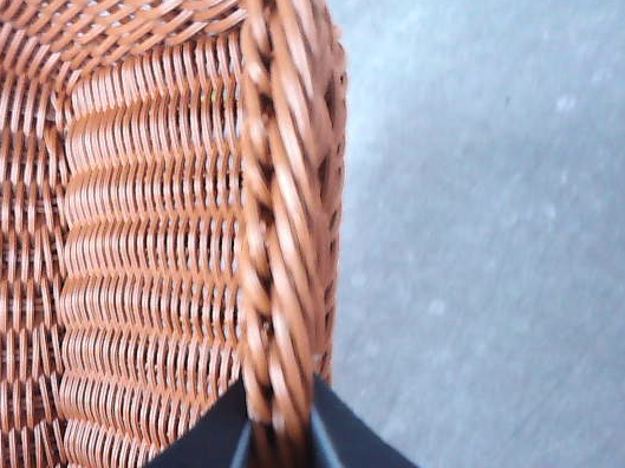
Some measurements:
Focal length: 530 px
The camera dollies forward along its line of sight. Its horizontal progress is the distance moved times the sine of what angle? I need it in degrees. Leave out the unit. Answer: 29
